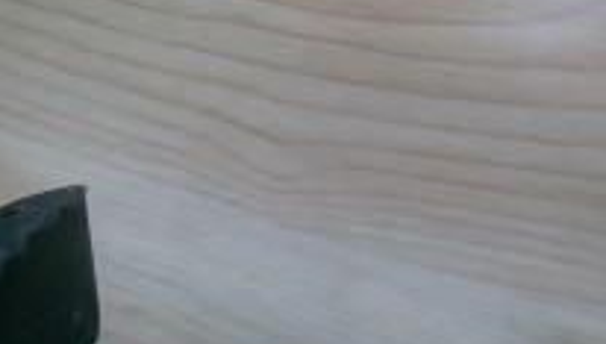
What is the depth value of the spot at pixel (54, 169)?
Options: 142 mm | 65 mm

142 mm

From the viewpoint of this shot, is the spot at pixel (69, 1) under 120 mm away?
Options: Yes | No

No

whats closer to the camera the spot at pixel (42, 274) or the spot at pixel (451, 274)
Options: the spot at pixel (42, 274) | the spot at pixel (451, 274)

the spot at pixel (42, 274)

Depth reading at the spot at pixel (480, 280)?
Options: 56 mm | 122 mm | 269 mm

122 mm

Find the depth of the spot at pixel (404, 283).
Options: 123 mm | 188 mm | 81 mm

123 mm

